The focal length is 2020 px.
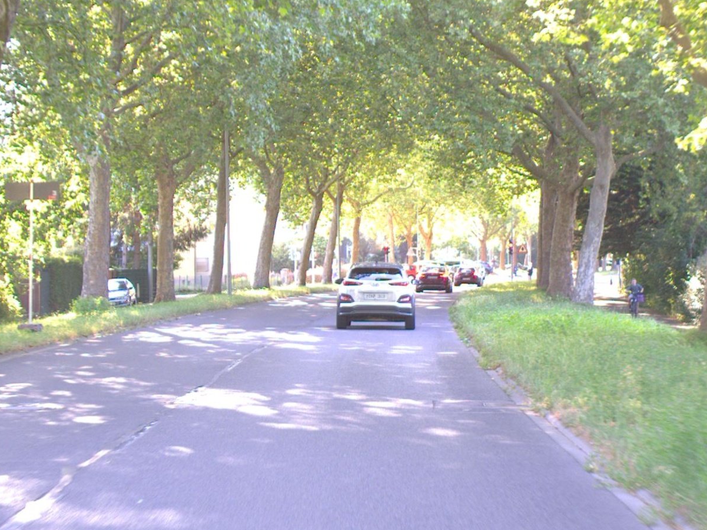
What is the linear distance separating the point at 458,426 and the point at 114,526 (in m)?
7.73

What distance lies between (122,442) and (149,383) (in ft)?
26.1

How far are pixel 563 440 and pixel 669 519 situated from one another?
17.8ft

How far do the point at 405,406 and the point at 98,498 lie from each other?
8439 mm

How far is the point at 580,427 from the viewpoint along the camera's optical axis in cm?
1826

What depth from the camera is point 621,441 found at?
1609cm

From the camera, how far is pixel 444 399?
2176 cm

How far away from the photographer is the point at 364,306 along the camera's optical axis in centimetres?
4562

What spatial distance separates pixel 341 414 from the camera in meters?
19.7

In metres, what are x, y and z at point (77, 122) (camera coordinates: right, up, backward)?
(-6.86, 3.52, -50.16)

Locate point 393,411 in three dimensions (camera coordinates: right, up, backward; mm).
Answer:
(401, -1467, -20300)

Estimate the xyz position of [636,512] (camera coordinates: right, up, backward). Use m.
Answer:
(1.72, -1.50, -12.25)

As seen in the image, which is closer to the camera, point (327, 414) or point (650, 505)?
point (650, 505)

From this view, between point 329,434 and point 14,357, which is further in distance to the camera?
point 14,357

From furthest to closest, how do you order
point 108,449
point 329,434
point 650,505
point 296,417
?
1. point 296,417
2. point 329,434
3. point 108,449
4. point 650,505

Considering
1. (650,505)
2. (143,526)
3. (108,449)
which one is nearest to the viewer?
(143,526)

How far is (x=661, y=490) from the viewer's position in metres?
13.0

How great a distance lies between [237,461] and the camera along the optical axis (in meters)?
15.0

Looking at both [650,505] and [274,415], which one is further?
[274,415]

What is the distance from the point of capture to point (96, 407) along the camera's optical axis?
20.1m

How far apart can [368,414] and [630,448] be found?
4.82 meters

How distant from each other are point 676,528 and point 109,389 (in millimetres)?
12382

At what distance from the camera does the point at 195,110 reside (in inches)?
2411
